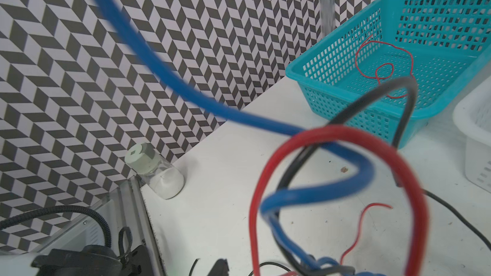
Query: If the left and right halves of the photo were swapped, would the part of the teal basket seen at <453, 26> end up in the left half?
Result: Yes.
Query: Turning the picture 90 degrees clockwise into portrait, which half would hold the white jar, the top or bottom?
Result: Top.
Query: Which side of the image, left or right, is nearer to the white jar?
Result: Left.
Query: Someone directly in front of the camera, looking back at it, wants to face the teal basket seen at <453, 26>. Should they turn left or right?
Result: Left.
